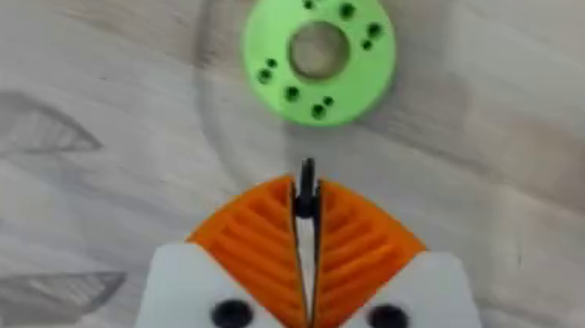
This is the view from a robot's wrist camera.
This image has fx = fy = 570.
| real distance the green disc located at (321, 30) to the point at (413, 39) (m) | 0.06 |
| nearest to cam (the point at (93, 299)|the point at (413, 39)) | point at (413, 39) |
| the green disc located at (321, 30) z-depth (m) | 0.34 |
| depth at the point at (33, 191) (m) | 0.39 |
